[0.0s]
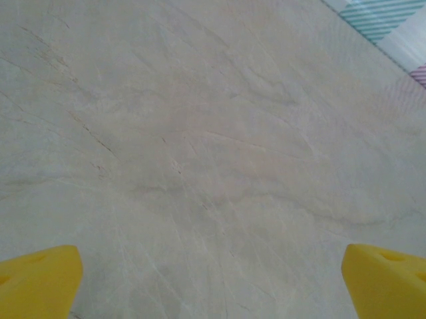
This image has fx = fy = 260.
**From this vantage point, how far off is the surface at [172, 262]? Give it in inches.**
6.7

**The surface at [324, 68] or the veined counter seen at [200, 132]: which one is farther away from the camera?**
surface at [324, 68]

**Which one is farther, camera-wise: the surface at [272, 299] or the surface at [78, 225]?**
surface at [272, 299]

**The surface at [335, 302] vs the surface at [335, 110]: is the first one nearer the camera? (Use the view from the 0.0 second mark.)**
yes

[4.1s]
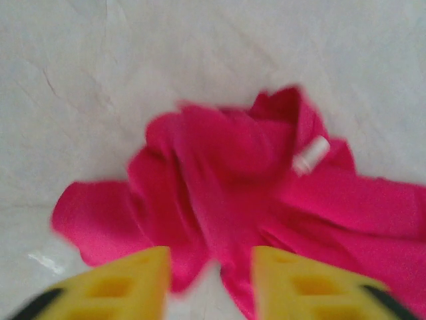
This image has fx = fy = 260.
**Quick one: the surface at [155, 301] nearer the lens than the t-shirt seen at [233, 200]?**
yes

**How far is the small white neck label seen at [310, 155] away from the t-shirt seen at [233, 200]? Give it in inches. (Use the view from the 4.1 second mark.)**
3.1

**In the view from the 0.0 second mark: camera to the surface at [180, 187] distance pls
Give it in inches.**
7.6

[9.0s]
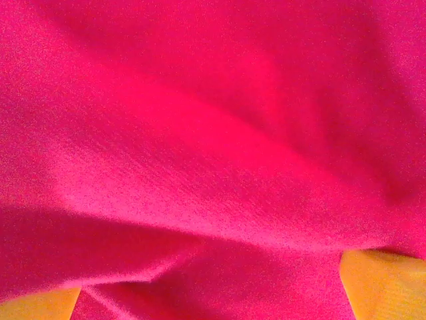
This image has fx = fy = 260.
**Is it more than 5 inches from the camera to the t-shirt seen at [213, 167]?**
no

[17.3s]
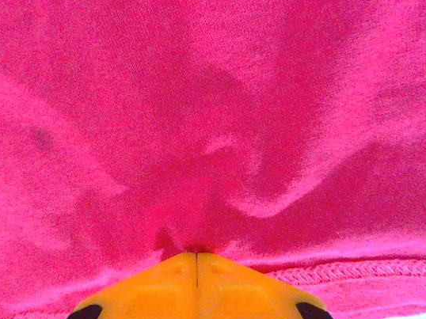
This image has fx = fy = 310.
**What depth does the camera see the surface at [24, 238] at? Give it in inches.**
3.8

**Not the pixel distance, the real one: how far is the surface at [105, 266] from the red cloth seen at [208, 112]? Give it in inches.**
2.4

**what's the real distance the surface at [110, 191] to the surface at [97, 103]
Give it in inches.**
1.1

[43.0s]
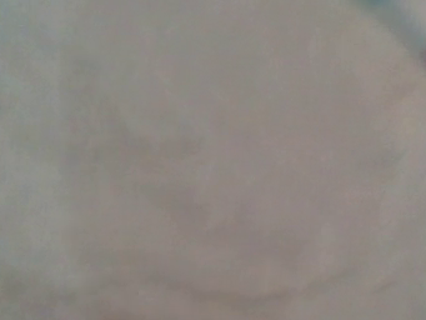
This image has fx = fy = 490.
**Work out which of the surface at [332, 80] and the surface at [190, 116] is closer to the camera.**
surface at [190, 116]

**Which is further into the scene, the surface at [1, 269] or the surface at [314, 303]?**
surface at [314, 303]

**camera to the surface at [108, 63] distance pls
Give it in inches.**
15.5

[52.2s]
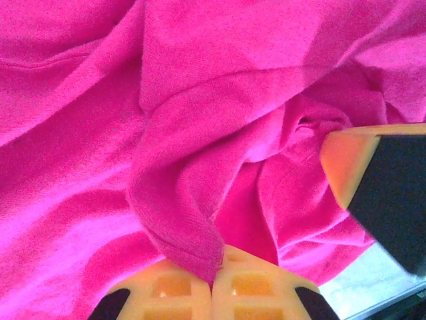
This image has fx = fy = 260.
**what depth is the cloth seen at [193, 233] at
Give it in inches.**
3.2

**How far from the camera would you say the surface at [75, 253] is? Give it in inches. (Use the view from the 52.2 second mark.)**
5.5

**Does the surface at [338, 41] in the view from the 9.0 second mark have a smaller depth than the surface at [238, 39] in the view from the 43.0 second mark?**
yes

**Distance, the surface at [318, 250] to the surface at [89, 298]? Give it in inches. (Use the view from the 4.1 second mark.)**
8.4

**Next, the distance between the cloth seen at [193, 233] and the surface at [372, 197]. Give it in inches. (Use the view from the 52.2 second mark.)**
3.1

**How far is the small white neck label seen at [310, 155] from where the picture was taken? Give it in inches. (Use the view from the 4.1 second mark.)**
9.0

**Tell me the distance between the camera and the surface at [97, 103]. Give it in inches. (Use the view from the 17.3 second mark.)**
3.2

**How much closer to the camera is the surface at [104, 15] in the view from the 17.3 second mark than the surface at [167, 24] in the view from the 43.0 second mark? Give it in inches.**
13.7

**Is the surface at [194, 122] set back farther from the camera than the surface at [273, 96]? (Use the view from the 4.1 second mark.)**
no

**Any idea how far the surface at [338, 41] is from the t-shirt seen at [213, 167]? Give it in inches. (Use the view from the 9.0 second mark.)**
2.2

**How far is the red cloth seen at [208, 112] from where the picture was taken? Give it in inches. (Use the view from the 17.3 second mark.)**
3.2

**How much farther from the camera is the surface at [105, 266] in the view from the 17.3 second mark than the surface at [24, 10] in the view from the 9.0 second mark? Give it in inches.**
1.3

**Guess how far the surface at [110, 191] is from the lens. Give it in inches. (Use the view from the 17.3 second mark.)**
3.6

